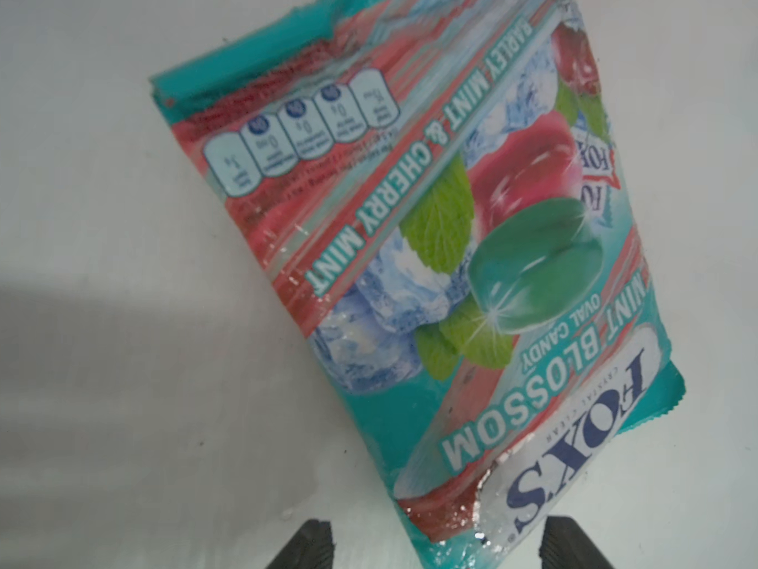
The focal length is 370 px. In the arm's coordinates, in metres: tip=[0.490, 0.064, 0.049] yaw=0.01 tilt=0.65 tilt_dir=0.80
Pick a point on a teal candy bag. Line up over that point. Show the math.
Teal candy bag: at (432, 259)
Spot straight below the gripper: (389, 488)
Gap right in the image ~ -0.005 m (measured parallel to the ground, though from here the point appears right of the landing spot)
Gap up in the image ~ 0.063 m
Image right, in the arm's axes = (cos(yaw), sin(yaw)) = (cos(0.01), sin(0.01)) = (1.000, 0.010)
Image up, in the arm's axes = (-sin(yaw), cos(yaw)) = (-0.010, 1.000)
Move = gap right * image right + gap up * image up = -0.005 * (1.000, 0.010) + 0.063 * (-0.010, 1.000) = (-0.006, 0.063) m
Goal = tip + move = (0.490, 0.064) + (-0.006, 0.063) = (0.484, 0.127) m
Distance to move = sqrt((-0.006)**2 + 0.063**2) = 0.063 m
Already lined up (within 0.02 m)? 0.063 >= 0.02, so no
